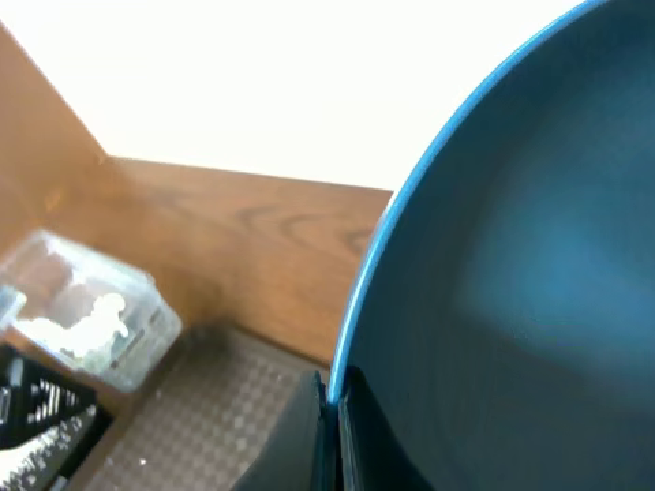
Q: Which of the spot at (98, 454) and the spot at (355, 389) is the camera farther from?
A: the spot at (98, 454)
Q: How far apart are the spot at (325, 92) and the spot at (119, 213) in real space, point to point? Say it as you would aloud.
A: fifty centimetres
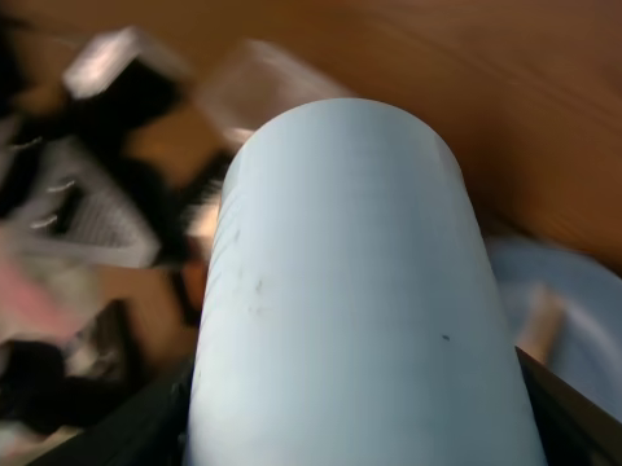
Q: Which of the spot at (522, 137) and the spot at (318, 382) is the camera farther from?
A: the spot at (522, 137)
Q: How far apart are the spot at (460, 403) and the spot at (503, 172) in real space, point to point? Say it as you would aloud.
A: forty centimetres
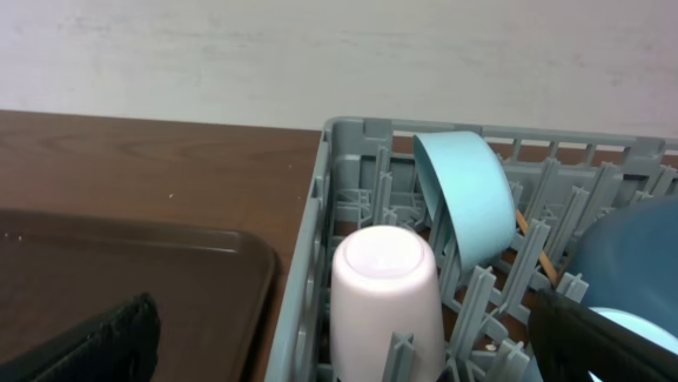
Q: Which of the spot at (82, 142) and the spot at (662, 158) is the camera farther from?
A: the spot at (82, 142)
Q: How far apart are the spot at (644, 41) and the spot at (260, 353) in real space, point to point? Say it as you would aloud.
A: sixty-three centimetres
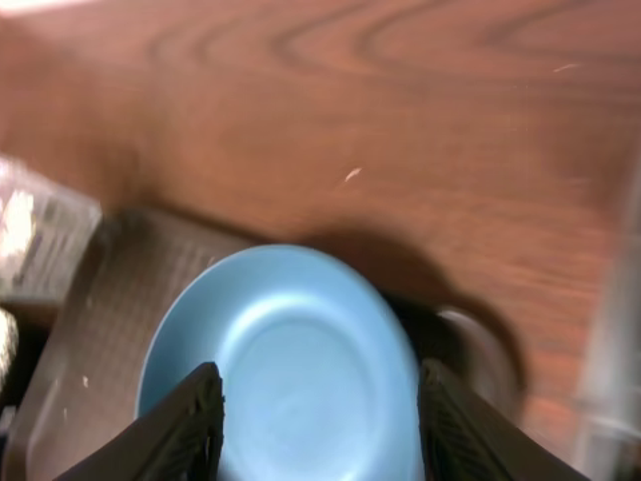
Q: Which of the spot at (353, 199) and the spot at (494, 329) is the camera farther from?
A: the spot at (353, 199)
Q: How far apart are the spot at (120, 174) and the spot at (265, 337) in real space, point to point? Say it as you would aloud.
A: twenty-eight centimetres
